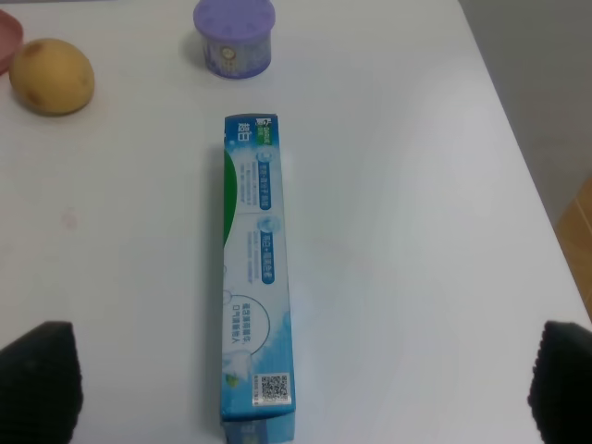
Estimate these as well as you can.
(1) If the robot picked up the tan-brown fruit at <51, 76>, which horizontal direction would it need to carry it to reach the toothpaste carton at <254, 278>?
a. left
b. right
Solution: b. right
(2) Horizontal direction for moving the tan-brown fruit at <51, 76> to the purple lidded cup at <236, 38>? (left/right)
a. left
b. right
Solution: b. right
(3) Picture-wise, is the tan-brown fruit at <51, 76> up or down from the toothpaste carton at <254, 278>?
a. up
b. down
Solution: a. up
